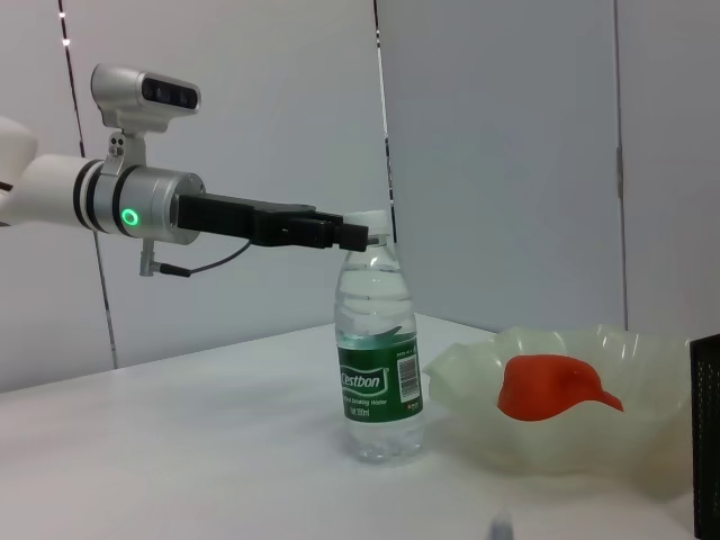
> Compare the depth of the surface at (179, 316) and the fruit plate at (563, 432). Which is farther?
The surface at (179, 316), I'd say.
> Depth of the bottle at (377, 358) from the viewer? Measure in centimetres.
Roughly 47 cm.
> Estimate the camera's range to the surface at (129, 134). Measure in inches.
Depth: 20 in.
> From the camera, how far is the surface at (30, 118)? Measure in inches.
31 in, roughly.
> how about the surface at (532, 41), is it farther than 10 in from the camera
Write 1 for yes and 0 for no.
1
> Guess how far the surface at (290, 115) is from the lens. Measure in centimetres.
I'd estimate 92 cm.
